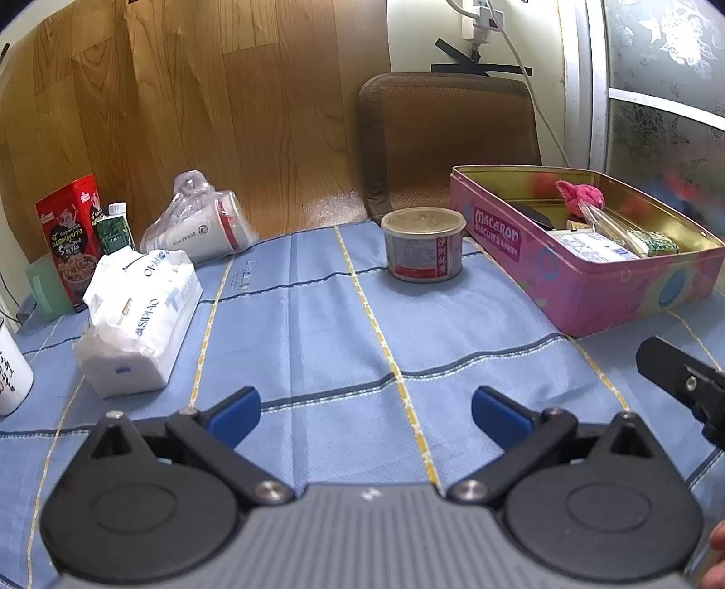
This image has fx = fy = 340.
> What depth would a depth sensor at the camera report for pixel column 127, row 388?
22.1 cm
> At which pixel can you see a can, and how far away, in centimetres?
column 424, row 244, 30.5 cm
